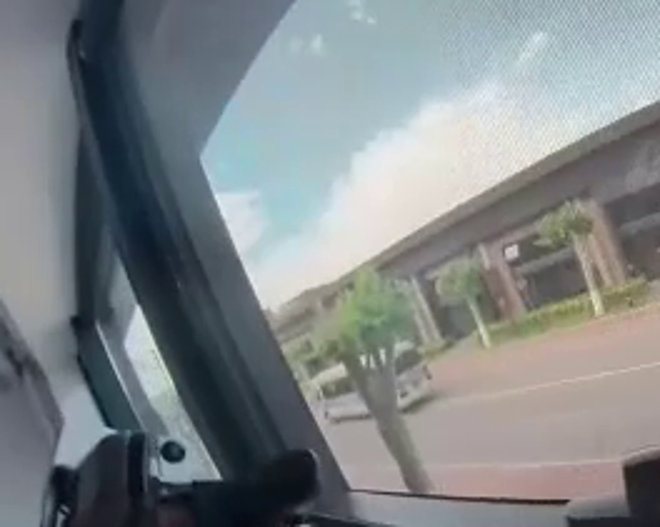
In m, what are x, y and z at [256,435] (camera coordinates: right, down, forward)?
(-0.090, 0.196, 0.408)

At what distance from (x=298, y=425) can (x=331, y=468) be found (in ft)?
0.21

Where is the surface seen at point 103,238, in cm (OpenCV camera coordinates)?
(-62.9, -8.8, 101.6)

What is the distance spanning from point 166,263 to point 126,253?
69mm

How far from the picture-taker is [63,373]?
2.23 meters

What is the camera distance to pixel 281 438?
0.40 m

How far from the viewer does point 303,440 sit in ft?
1.32

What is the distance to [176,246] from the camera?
1.451 feet

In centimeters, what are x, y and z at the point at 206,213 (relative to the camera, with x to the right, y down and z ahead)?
(-14.2, -6.0, 44.2)

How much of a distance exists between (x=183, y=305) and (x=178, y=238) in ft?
0.26

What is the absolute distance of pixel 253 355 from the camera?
41.7 cm

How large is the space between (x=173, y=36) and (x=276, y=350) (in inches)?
15.35

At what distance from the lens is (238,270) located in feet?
1.41

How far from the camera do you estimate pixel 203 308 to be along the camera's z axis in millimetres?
427

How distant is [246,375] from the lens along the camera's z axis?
0.41m

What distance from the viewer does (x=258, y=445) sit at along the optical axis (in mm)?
406

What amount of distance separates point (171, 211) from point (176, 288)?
0.296ft
